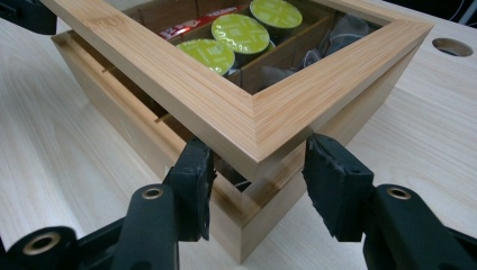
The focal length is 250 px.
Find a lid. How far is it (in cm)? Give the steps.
Location: (237, 30)
Edge pixels: (217, 18), (263, 48)
Size in the image = √((263 − 217)² + (48 − 18)²) = 55 px
Real size ≈ 5.2 cm
Distance = focal length × real size / size in the image = 250 × 5.2 / 55 = 23.6 cm
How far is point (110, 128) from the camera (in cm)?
24.0
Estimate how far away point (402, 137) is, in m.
0.236
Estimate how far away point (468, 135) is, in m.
0.239
